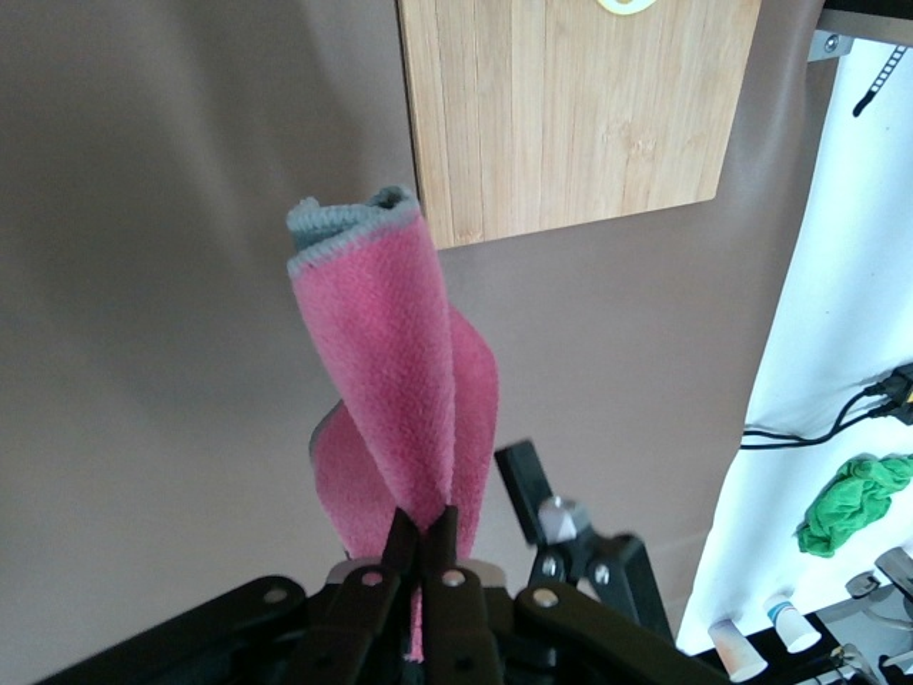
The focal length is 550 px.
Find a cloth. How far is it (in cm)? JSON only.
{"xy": [853, 500], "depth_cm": 88.2}
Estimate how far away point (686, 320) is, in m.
0.546
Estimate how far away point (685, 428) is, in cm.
65.8
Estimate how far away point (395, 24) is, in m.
0.325
